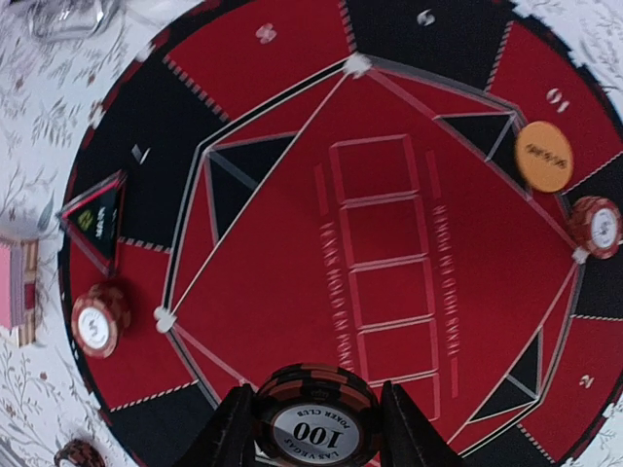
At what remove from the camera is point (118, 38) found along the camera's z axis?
202 millimetres

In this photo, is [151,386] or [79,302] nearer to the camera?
[79,302]

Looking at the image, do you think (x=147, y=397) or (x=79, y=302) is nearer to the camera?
(x=79, y=302)

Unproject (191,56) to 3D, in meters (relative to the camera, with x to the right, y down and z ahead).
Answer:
(-0.084, -0.120, 0.196)

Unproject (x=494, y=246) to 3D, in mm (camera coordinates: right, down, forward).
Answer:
(112, 9, 186)

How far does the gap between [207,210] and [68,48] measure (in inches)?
8.32

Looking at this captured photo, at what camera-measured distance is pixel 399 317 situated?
18.9cm

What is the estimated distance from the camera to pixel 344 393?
80mm

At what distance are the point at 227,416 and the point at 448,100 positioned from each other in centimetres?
20.4

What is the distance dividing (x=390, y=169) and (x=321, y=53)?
0.286 ft

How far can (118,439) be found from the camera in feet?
0.64

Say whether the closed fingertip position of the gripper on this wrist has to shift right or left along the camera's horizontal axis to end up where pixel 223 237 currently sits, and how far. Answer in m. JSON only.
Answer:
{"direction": "left", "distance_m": 0.055}

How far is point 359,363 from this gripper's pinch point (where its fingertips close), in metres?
0.10

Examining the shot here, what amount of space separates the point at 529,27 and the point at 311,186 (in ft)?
0.70

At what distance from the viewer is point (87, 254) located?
0.644 feet

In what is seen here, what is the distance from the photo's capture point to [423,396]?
187 mm

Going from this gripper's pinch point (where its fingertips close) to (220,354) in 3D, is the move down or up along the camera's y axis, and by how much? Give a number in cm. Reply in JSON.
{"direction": "down", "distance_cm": 2.5}

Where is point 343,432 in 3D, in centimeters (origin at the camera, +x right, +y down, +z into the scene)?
(0.8, 5.5, 8.0)

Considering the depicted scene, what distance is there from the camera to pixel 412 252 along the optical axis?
18.9cm

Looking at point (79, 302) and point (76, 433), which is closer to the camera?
point (79, 302)

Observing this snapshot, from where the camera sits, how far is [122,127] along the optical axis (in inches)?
7.80

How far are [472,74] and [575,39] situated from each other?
0.417 ft

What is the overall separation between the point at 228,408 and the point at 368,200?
0.469 feet

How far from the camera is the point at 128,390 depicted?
196 millimetres

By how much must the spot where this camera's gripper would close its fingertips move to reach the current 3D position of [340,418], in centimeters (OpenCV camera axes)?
(0.6, -0.2, -1.4)
